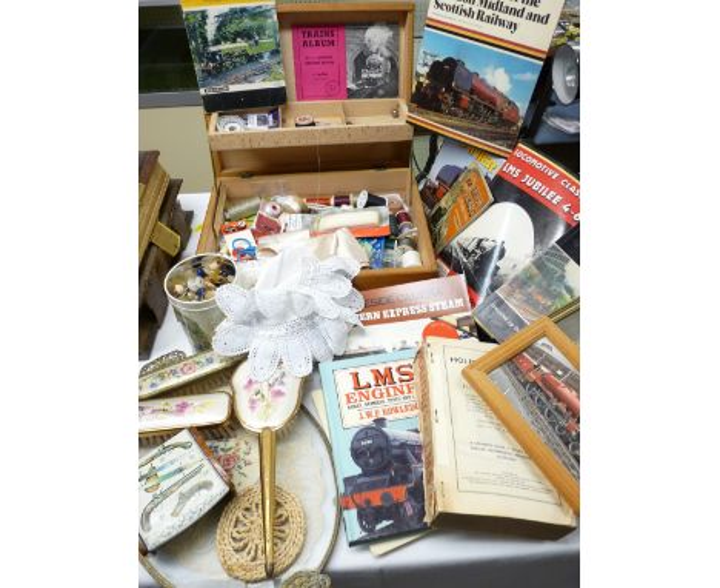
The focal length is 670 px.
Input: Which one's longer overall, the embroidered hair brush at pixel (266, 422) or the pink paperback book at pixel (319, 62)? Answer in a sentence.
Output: The embroidered hair brush is bigger in reality.
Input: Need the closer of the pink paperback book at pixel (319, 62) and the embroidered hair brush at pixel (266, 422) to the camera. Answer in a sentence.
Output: The embroidered hair brush is nearer the lens.
